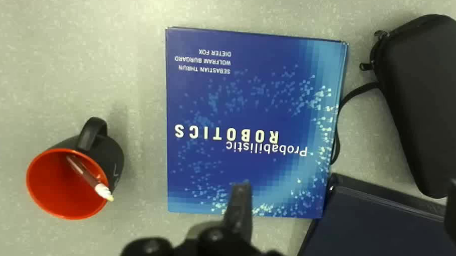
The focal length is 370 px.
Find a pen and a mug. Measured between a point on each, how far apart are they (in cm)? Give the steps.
Pen: pixel (89, 175), depth: about 43.2 cm
Mug: pixel (65, 187), depth: about 46.5 cm
Difference across the image: about 5.1 cm
Depth difference = 46.5 - 43.2 = 3.3 cm
Straight-line distance = sqrt(difference across the image^2 + depth difference^2) = sqrt(5.1^2 + 3.3^2) = 6.1 cm
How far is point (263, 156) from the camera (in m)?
0.465
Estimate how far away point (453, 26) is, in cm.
40.4
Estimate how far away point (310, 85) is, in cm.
43.8
